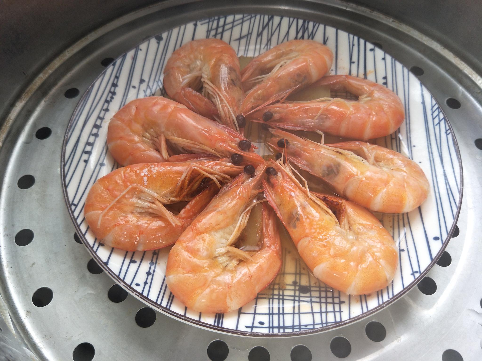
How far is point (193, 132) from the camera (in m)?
0.18
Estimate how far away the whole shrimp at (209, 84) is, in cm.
21.1
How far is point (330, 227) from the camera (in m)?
0.15
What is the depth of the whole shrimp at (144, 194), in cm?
16.6
